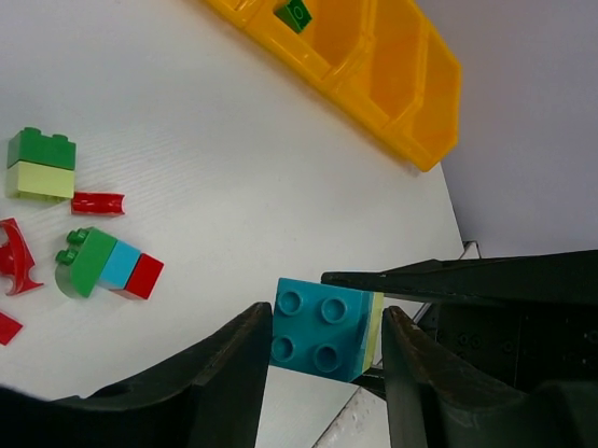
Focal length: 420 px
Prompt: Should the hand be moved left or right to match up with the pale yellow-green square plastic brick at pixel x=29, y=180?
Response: For the pale yellow-green square plastic brick at pixel x=29, y=180, it's left.

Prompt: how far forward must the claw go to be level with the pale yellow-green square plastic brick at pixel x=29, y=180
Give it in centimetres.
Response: 12.6 centimetres ahead.

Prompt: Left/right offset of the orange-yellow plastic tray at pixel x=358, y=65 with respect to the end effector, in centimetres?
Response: 2.3 centimetres to the right or so.

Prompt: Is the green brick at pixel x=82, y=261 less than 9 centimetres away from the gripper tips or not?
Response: no

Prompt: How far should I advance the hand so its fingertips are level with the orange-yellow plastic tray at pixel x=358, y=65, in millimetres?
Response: Approximately 397 millimetres.

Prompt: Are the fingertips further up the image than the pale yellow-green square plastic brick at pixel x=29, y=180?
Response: No.

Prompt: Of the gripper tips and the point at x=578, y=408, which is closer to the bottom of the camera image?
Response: The point at x=578, y=408 is nearer the bottom of the camera image than the gripper tips.

